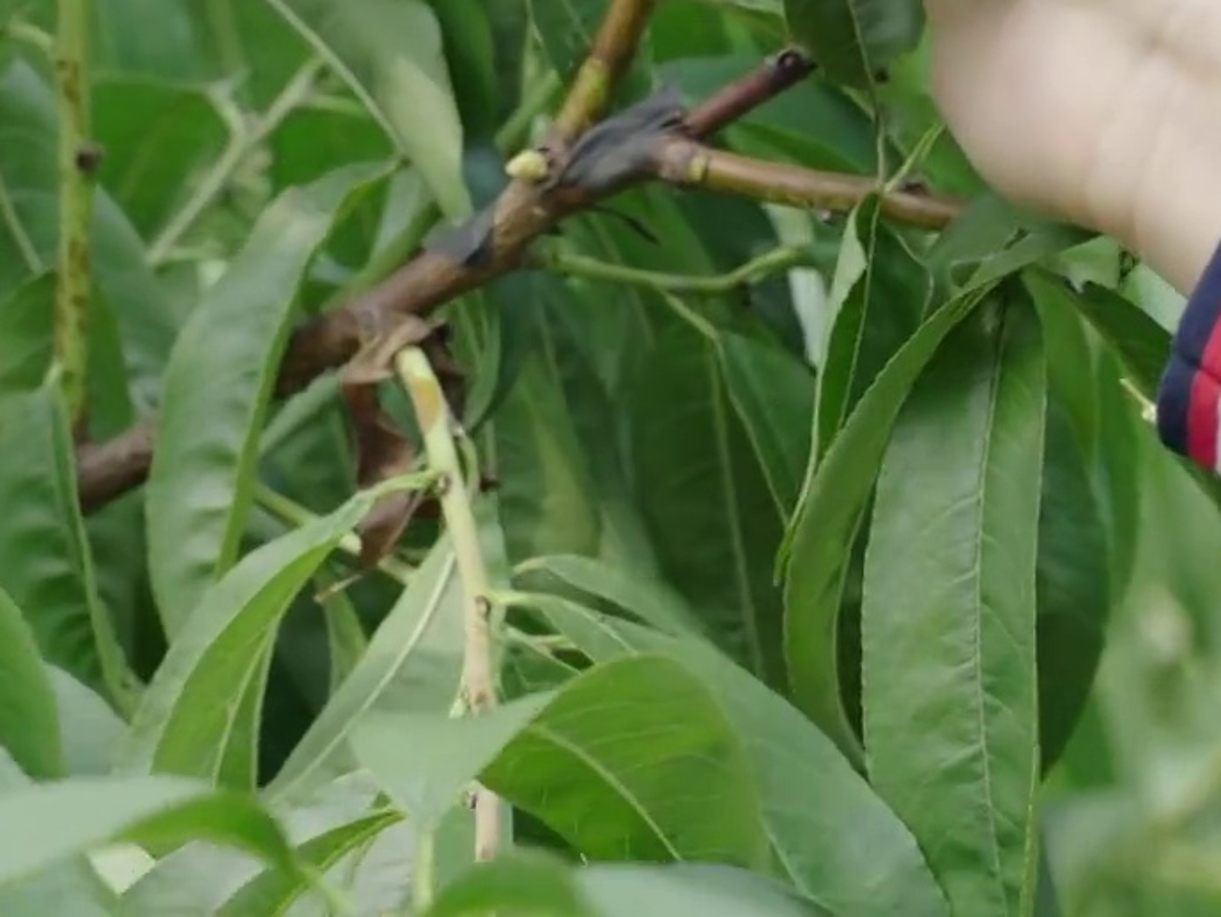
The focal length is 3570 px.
Would you mind estimating how wide the green stem @ (466, 560) is? Answer: about 0.4 cm
What is the distance between the camera and the brown woody branch @ (510, 241)? Answer: about 62.5 cm
